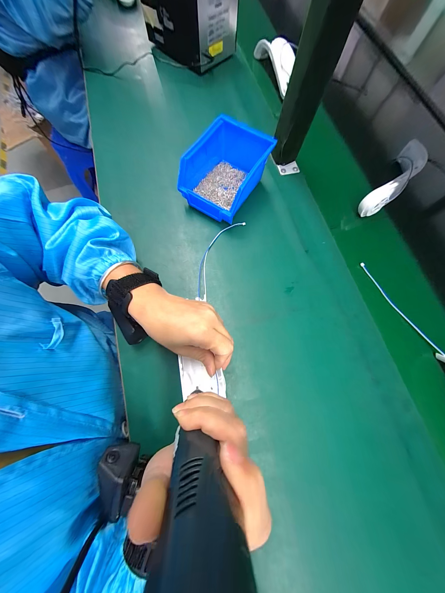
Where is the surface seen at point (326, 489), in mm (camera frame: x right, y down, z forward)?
(130, 241, 240)

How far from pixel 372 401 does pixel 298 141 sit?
453mm

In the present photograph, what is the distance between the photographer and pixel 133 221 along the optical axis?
341 mm

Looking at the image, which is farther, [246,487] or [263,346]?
[263,346]

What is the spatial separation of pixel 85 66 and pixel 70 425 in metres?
0.713

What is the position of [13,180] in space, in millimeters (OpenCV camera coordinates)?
(-246, -138, 226)

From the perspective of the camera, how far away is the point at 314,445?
9.90 inches

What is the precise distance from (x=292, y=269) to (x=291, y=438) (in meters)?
0.247

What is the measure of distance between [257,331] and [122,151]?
0.476 meters

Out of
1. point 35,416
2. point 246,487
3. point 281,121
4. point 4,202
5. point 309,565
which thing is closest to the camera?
point 246,487

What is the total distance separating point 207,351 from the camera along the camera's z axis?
225mm

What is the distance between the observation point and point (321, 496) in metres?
0.239

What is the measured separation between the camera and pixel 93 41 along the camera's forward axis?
0.457m

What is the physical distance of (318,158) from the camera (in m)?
0.410

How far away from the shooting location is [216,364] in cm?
22.1

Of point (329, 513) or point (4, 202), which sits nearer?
point (4, 202)

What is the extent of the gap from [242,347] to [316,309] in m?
0.130

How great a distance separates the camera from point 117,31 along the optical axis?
19.02 inches

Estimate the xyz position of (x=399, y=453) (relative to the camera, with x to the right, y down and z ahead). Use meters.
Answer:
(0.234, 0.207, 0.253)

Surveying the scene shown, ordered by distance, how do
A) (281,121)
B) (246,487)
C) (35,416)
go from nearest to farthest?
(246,487)
(35,416)
(281,121)

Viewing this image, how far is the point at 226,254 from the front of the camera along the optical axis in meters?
0.329

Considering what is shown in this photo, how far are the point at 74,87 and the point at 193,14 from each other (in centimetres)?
40.0

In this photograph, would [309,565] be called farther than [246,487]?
Yes
